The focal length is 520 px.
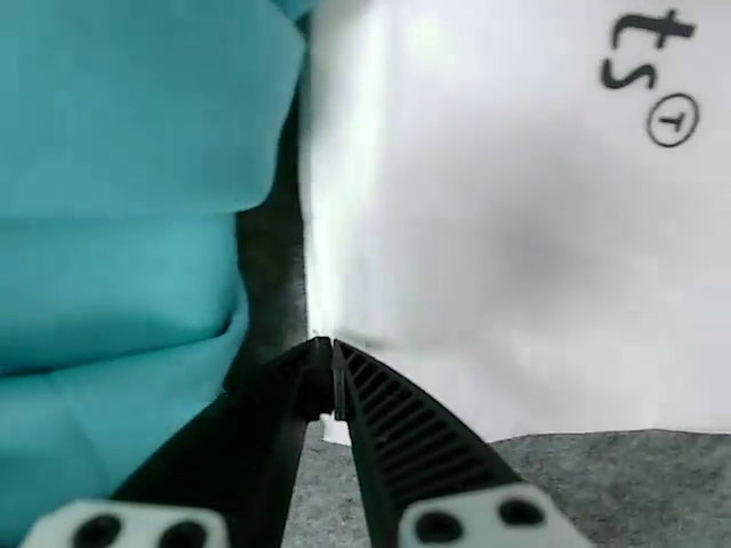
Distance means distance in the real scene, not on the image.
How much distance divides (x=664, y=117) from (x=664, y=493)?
14.3 centimetres

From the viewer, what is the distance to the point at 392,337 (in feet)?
0.49

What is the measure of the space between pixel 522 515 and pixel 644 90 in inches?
4.39

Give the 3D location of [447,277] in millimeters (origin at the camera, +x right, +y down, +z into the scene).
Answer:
(27, 2, 145)

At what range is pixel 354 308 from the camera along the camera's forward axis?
0.15 metres

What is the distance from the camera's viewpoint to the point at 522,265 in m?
0.14

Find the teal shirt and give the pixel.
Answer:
[127, 171]

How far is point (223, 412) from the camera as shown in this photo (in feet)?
0.33

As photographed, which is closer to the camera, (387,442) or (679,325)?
(387,442)

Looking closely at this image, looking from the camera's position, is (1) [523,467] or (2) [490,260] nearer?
(2) [490,260]

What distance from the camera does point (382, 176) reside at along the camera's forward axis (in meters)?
0.13

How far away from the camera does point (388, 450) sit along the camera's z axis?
0.303 ft

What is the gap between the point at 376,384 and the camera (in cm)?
11.4

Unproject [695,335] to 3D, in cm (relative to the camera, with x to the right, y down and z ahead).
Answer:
(10.3, 1.9, 15.5)

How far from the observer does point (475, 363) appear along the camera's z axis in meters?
0.16

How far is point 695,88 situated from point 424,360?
0.331 feet
